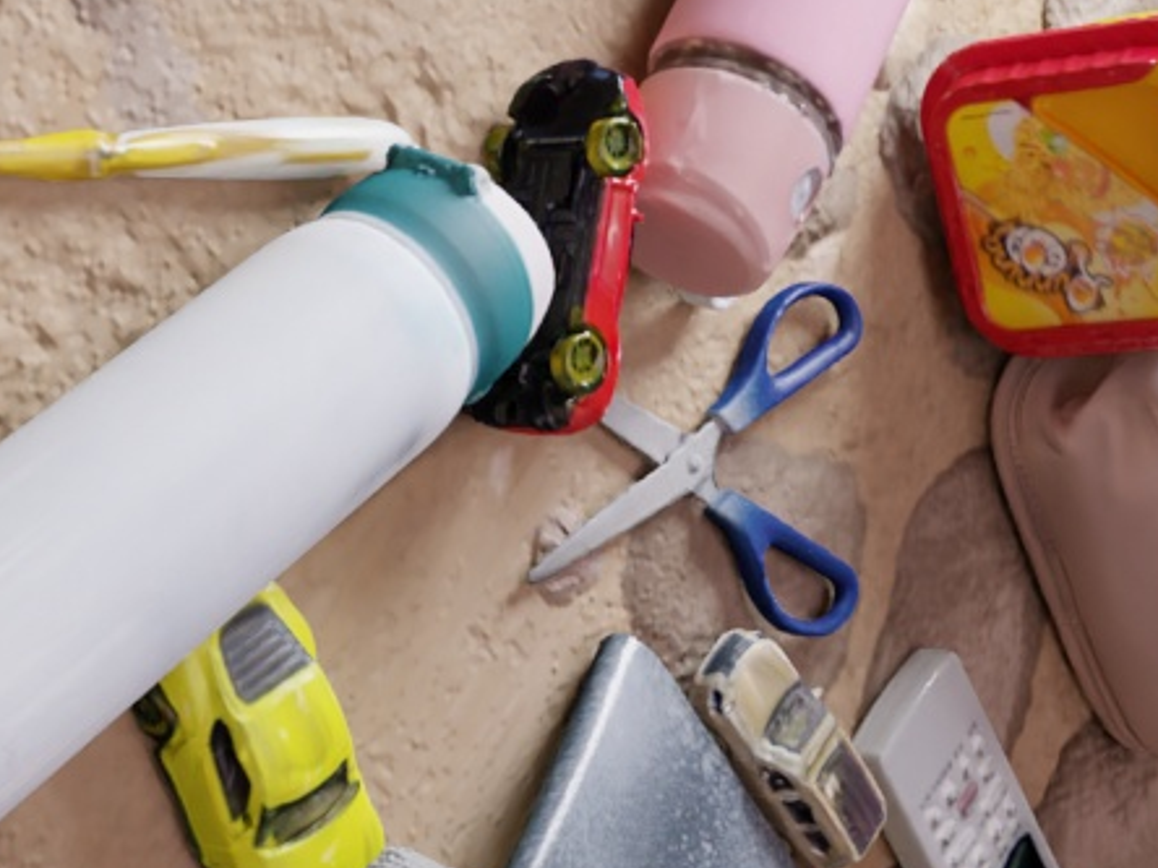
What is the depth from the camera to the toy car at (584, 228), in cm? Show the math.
Edge pixels: (580, 59), (532, 434)
Actual size parallel to the image plane ≈ 10.6 cm
Size in the image = √((580 - 532)² + (434 - 59)²) = 378 px
Focal length ≈ 2390 px
Distance from the camera = focal length · actual size / size in the image = 2390 · 10.6 / 378 = 67.0 cm
